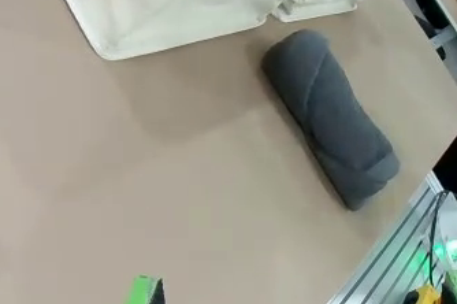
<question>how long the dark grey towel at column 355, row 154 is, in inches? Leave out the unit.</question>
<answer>8.1</answer>
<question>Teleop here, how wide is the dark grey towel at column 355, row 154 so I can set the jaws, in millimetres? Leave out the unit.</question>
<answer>72</answer>
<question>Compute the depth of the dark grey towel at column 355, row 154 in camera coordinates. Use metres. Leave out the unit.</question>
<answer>0.563</answer>
